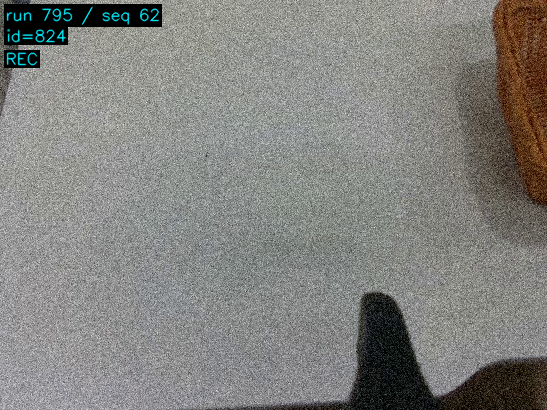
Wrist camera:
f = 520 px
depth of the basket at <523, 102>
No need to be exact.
roughly 409 mm

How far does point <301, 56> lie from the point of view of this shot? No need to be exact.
roughly 553 mm

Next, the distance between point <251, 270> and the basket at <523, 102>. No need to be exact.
roughly 251 mm

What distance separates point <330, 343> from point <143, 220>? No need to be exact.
roughly 191 mm

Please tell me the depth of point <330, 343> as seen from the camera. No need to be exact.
roughly 395 mm

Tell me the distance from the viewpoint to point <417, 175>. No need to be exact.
roughly 470 mm

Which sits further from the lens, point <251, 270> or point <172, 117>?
point <172, 117>

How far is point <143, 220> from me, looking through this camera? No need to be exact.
roughly 456 mm

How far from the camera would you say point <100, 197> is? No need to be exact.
roughly 471 mm

